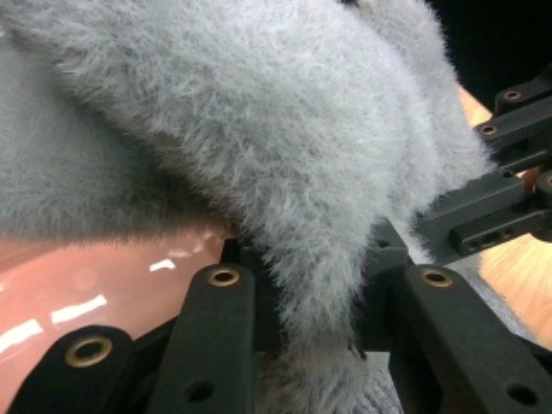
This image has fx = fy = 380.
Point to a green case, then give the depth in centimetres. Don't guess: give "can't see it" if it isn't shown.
can't see it

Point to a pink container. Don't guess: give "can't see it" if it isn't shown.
x=37, y=302

